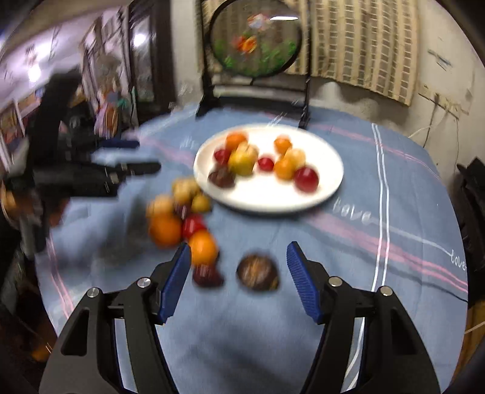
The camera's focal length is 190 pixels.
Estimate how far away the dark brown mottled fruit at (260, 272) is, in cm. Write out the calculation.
Physical span ≈ 4.2 cm
Endpoints: (236, 274), (278, 271)
Span in the image = √((278 − 236)² + (274 − 271)²) = 42 px
Distance from the camera = focal length × physical span / span in the image = 190 × 4.2 / 42 = 19.0 cm
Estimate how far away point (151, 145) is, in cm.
42.8
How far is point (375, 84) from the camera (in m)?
0.589
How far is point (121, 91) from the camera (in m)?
1.567
